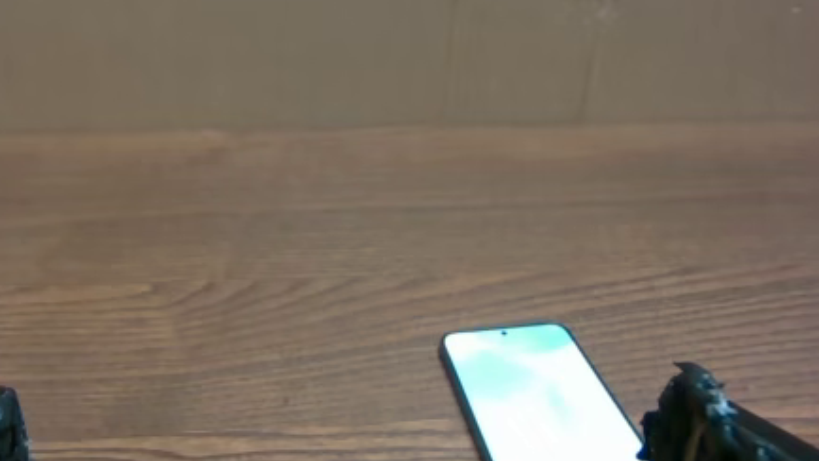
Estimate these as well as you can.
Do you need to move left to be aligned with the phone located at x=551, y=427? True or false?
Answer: false
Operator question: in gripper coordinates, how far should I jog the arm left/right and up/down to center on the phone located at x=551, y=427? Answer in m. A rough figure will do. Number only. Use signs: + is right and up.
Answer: (0.11, -0.15)
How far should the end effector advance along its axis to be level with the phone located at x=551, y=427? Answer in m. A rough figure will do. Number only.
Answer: 0.15
